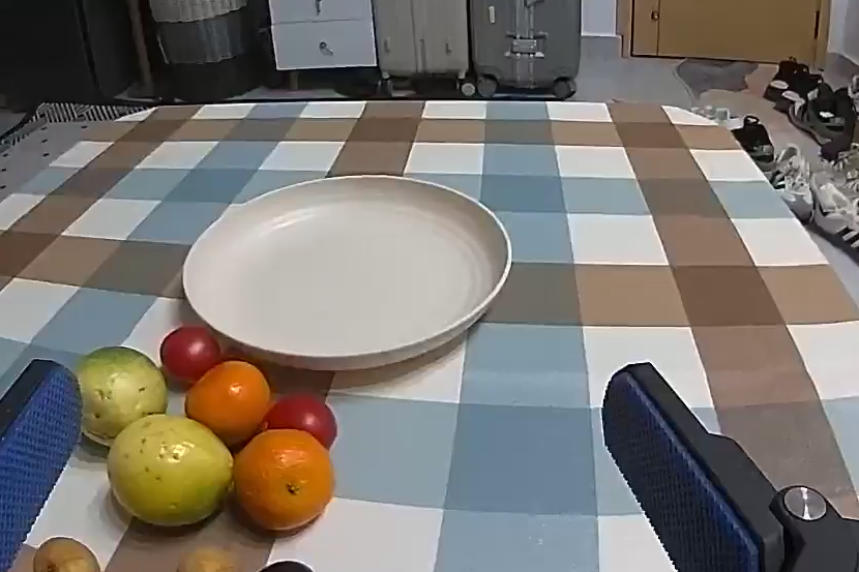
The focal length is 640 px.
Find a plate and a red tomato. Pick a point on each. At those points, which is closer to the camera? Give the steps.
Plate: pixel (332, 272), depth ≈ 40.3 cm
Red tomato: pixel (303, 413), depth ≈ 26.5 cm
Comparison: 26.5 < 40.3
Answer: red tomato
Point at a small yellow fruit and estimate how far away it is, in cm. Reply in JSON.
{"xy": [67, 571], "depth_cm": 19.3}
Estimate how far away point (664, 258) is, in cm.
38.3
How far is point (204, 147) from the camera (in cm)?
62.2
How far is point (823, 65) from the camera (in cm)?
201.9
